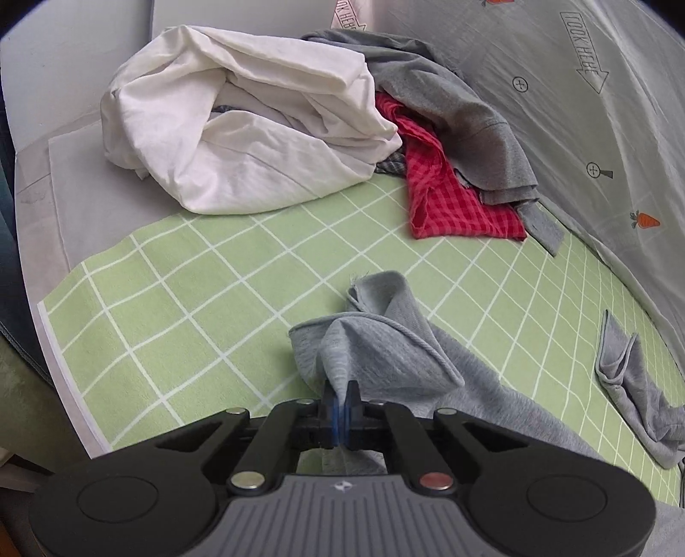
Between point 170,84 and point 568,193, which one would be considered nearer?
point 170,84

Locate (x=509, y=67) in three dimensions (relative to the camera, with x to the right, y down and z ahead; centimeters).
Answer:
(28.1, -41.1, 36.1)

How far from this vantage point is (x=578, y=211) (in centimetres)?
43.6

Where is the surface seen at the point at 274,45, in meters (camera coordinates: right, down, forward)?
(-0.068, -0.269, 0.233)

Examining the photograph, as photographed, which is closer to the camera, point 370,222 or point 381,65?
point 370,222

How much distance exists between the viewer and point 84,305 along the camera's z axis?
16.7 centimetres

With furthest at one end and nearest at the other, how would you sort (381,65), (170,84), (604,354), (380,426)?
(381,65), (604,354), (170,84), (380,426)

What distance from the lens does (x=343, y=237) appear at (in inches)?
10.51

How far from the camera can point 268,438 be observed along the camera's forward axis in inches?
3.09

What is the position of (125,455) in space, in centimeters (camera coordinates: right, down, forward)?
(-5.4, 3.5, 6.1)

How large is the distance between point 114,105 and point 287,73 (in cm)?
17.2

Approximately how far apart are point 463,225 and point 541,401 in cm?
19.1

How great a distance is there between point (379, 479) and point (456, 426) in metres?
0.03

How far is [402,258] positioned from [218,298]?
15.6cm

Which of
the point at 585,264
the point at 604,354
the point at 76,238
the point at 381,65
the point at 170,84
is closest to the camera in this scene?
the point at 76,238

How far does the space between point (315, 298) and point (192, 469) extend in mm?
171

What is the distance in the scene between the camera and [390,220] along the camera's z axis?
0.30 m

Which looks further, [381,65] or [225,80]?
[381,65]

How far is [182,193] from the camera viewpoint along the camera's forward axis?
0.22 metres

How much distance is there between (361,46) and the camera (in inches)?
13.77

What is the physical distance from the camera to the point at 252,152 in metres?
0.24

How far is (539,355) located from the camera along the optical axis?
0.26 m

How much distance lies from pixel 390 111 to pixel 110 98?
0.32 meters
